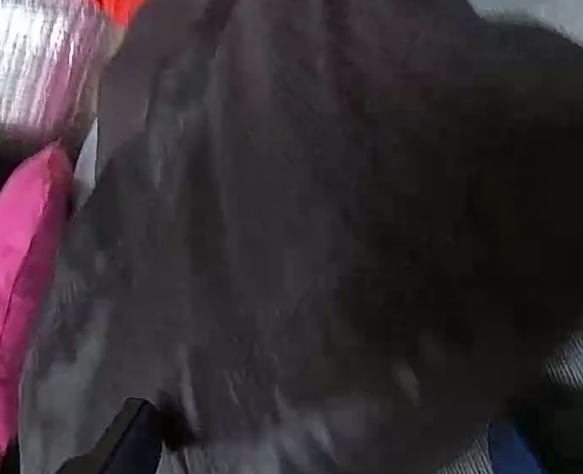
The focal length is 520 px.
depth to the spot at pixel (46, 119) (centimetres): 95
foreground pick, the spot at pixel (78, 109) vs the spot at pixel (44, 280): spot at pixel (44, 280)
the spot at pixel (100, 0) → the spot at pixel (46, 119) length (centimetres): 35
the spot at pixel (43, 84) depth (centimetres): 89
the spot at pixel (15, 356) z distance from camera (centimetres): 59
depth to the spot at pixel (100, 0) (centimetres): 68
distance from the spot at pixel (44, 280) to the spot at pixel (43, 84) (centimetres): 49
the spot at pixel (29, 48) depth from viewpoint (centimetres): 83
